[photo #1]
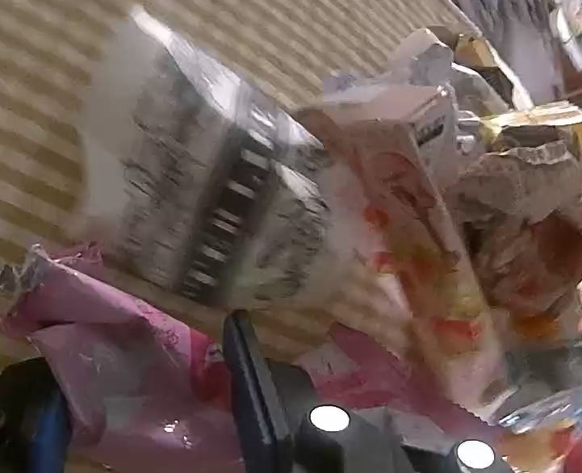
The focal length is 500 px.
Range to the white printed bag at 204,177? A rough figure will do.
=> 5 in
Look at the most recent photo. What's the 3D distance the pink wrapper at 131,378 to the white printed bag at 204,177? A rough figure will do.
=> 2 in
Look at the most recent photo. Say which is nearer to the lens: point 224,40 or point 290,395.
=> point 290,395
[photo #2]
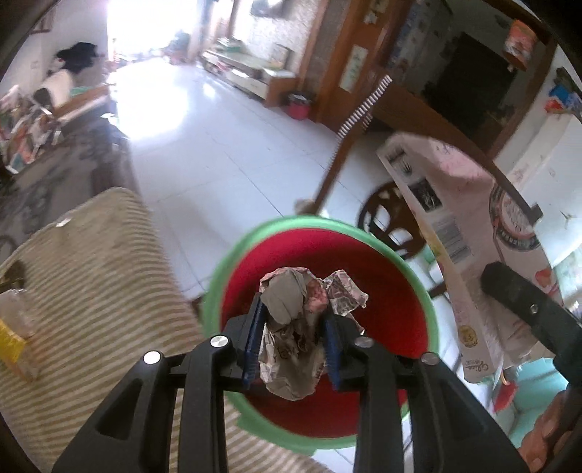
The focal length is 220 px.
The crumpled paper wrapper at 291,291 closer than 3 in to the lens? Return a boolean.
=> false
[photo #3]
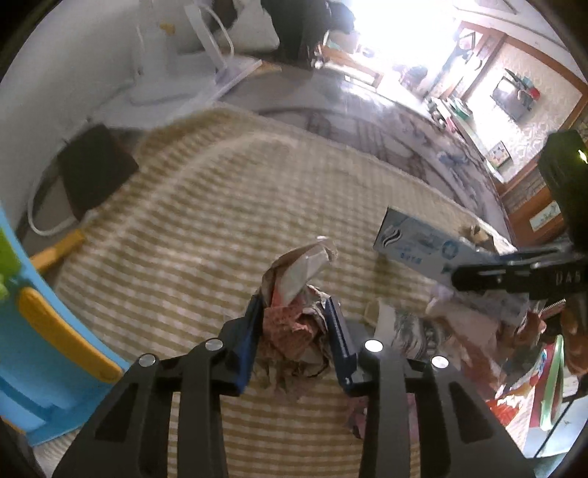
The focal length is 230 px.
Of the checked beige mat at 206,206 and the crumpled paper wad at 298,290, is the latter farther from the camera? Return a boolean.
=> false
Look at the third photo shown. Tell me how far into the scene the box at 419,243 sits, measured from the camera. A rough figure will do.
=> 6 in
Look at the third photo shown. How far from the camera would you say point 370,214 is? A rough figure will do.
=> 9 in
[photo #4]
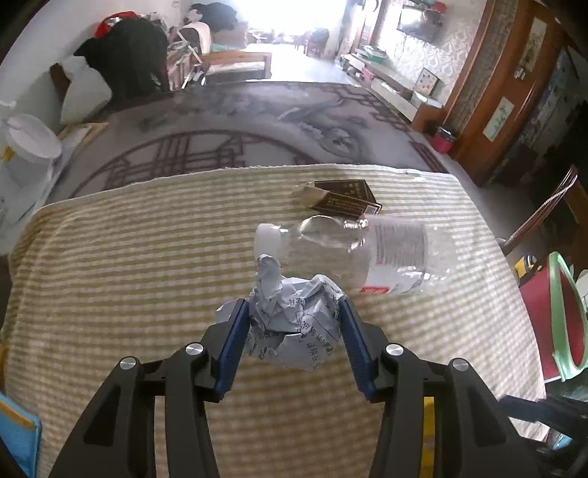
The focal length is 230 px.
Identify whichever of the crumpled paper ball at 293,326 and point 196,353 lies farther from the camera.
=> the crumpled paper ball at 293,326
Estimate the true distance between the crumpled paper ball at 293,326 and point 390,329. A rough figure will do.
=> 4 in
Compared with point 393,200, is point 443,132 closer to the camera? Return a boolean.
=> false
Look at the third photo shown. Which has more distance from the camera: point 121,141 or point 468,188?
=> point 468,188
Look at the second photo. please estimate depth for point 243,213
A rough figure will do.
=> 49 in
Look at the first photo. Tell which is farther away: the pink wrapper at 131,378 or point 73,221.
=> point 73,221
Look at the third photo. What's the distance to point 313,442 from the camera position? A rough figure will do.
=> 4 in
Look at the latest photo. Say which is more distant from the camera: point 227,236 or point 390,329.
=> point 227,236
